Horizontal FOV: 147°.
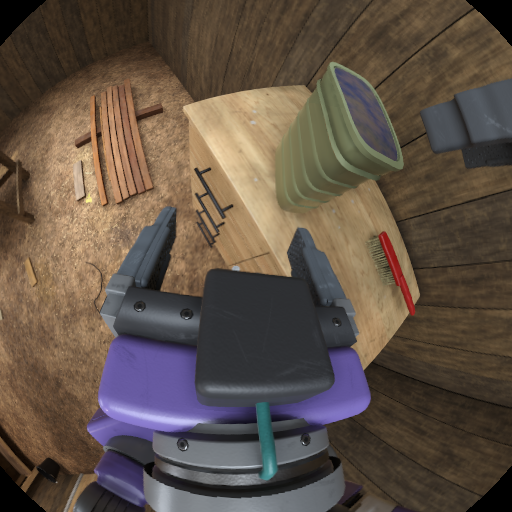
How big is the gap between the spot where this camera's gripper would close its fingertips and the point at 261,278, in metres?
0.10

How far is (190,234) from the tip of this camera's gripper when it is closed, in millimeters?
1149

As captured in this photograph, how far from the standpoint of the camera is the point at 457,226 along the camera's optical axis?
0.35 meters

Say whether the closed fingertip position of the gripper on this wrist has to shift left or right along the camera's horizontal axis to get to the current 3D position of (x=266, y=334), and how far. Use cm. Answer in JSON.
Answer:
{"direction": "right", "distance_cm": 1.8}

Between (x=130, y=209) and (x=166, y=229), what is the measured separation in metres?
1.31

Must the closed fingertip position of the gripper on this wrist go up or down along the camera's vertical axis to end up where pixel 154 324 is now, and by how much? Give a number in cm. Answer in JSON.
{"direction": "down", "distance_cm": 4.3}

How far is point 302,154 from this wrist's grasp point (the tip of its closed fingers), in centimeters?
22.6

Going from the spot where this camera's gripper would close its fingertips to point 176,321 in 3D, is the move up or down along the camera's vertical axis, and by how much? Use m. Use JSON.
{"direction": "down", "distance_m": 0.042}

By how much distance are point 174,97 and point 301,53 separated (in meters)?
1.40

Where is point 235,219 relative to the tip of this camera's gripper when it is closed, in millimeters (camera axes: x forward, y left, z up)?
(412, 43, 86)

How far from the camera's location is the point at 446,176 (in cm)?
32.3

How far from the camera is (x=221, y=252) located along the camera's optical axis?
112.7 centimetres

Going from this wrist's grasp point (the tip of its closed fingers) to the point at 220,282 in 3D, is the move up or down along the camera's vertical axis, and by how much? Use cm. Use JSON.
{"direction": "down", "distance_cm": 2.7}

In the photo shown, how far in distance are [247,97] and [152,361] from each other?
0.63m

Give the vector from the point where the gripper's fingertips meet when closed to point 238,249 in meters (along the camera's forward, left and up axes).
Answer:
(0.575, 0.048, 0.004)

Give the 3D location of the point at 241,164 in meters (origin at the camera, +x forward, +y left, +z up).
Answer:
(0.421, 0.033, 0.209)

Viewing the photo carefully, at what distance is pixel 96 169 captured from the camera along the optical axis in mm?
1004

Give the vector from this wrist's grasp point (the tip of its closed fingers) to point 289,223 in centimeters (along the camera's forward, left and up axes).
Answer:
(28.2, -9.1, 5.3)

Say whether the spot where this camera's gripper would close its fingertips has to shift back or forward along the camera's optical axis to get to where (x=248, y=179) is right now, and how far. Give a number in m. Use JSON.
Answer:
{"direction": "forward", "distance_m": 0.266}

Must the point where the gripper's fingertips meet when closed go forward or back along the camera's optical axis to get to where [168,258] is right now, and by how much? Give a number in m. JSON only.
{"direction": "back", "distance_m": 0.028}
